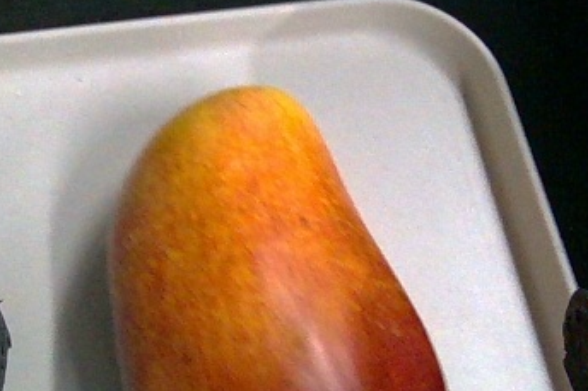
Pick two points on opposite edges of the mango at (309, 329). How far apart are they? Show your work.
Actual size ~ 5.5 cm
Edges: (125, 363), (414, 310)
Size in the image = sqrt((414 - 125)**2 + (363 - 310)**2) = 294 px
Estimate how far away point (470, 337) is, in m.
0.170
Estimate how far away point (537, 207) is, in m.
0.176
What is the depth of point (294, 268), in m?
0.122
